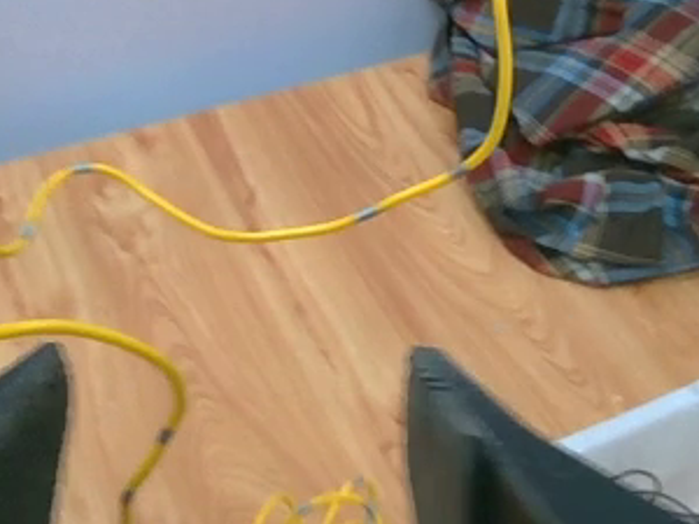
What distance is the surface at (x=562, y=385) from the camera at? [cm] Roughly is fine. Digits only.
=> 61
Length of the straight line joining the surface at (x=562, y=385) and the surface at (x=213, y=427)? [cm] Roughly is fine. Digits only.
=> 21
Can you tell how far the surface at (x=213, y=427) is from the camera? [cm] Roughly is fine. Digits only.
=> 58
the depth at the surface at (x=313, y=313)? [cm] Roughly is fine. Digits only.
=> 64
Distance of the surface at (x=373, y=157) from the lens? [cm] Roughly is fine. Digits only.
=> 75
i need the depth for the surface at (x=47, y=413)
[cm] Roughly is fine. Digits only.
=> 11
